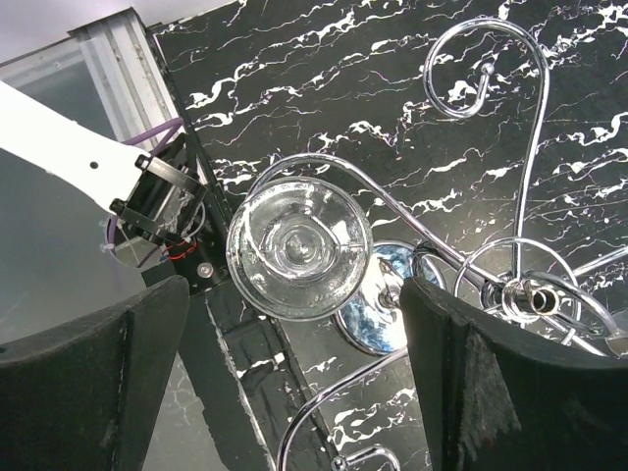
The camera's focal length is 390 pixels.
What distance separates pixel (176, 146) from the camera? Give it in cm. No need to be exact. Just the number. 44
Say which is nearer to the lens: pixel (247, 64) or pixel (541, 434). pixel (541, 434)
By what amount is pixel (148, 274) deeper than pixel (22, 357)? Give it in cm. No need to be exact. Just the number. 42
